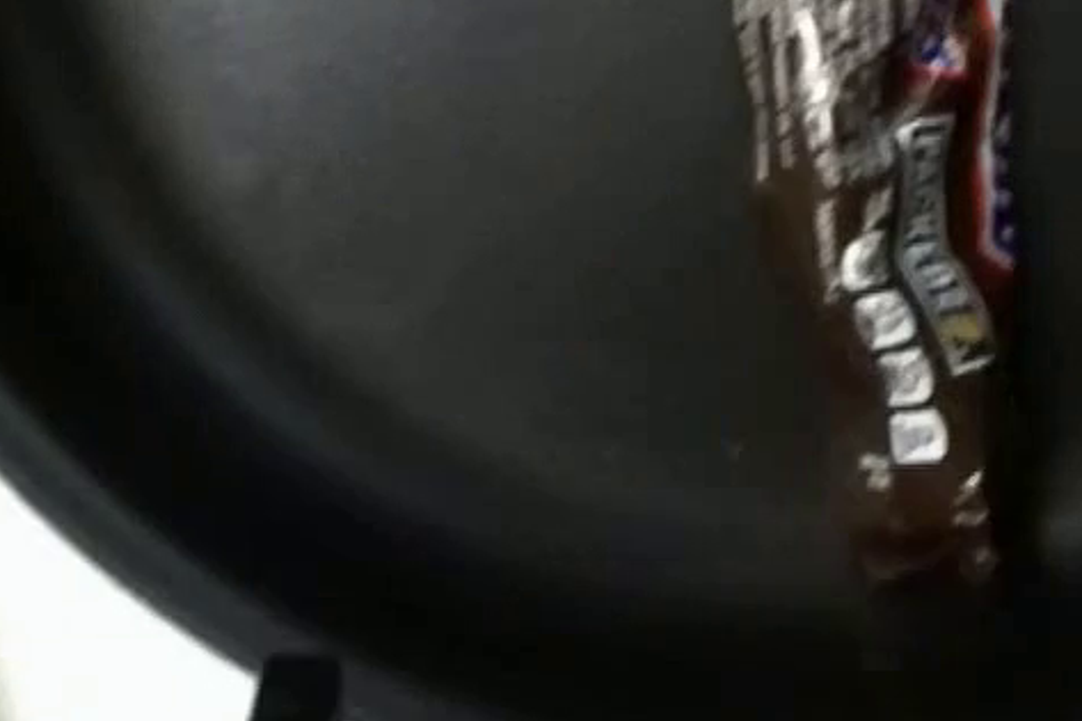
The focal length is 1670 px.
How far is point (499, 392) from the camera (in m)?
0.261
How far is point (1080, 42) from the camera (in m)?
0.241
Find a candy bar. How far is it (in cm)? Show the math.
Location: (884, 156)
Opposite edges: (748, 161), (1004, 154)
Size in the image = √((1004 − 748)² + (161 − 154)²) = 256 px
Actual size ≈ 3.5 cm
Depth = focal length × actual size / size in the image = 1670 × 3.5 / 256 = 22.8 cm
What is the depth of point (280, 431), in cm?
25.7
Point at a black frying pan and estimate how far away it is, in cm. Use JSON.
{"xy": [376, 42], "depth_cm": 25.2}
